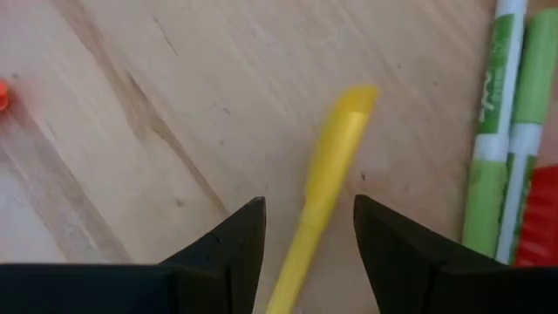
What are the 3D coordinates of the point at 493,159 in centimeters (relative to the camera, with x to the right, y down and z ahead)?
(8.4, 0.1, 11.1)

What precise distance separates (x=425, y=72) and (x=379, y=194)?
5.7 cm

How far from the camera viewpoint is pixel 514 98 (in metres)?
0.115

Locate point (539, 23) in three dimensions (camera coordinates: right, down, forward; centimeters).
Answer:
(10.5, -5.4, 11.4)

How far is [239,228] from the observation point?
2.99 inches

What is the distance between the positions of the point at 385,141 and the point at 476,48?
57mm

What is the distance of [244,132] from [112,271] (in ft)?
0.311

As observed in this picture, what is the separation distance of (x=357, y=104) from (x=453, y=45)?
2.08 inches

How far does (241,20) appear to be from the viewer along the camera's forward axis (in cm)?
12.6

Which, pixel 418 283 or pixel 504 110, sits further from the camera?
pixel 504 110

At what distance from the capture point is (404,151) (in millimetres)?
123

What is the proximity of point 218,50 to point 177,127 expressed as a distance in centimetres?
3.9

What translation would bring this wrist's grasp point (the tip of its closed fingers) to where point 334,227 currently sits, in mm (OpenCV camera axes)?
(13, 12, 14)

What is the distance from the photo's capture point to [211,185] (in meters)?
0.125

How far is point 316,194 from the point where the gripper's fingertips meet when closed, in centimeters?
0.8

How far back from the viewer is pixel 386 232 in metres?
0.077

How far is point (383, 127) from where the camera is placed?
124 mm

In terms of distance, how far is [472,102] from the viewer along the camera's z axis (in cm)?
12.3

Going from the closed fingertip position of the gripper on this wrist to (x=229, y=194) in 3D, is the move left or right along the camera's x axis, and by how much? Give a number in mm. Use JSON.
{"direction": "left", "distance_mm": 33}

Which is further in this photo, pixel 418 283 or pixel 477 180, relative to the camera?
pixel 477 180

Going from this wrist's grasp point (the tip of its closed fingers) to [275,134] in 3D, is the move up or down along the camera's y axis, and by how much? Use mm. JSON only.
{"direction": "up", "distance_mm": 28}

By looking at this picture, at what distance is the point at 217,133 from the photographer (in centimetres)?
12.6

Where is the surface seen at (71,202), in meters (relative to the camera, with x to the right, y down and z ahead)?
(-0.094, 0.021, 0.127)

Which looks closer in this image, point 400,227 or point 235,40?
point 400,227

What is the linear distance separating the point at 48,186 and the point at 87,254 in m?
0.036
